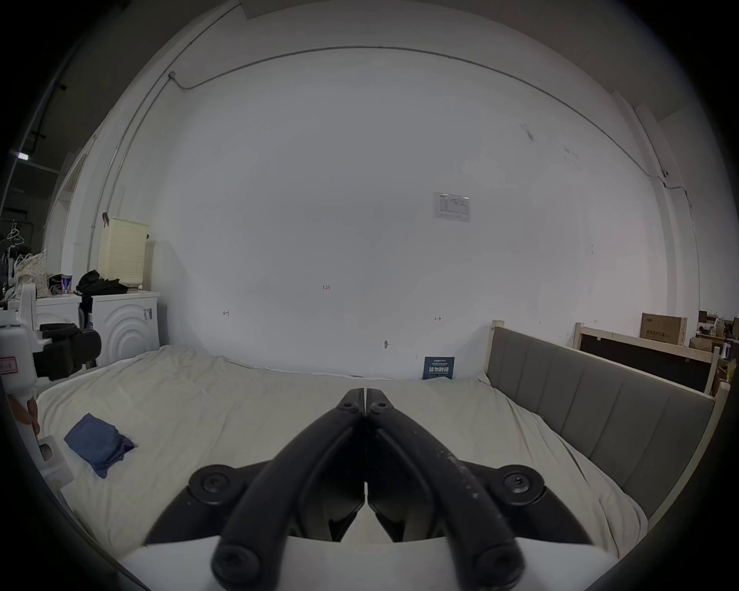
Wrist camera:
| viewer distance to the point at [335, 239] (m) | 1.15 |
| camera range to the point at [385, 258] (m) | 1.15 |
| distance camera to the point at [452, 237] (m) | 1.15 |
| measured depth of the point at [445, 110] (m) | 1.11 |
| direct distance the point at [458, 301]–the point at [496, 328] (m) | 0.26 |
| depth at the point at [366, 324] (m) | 1.16 |
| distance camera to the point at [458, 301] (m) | 1.15 |
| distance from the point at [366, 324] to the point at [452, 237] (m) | 0.68 |
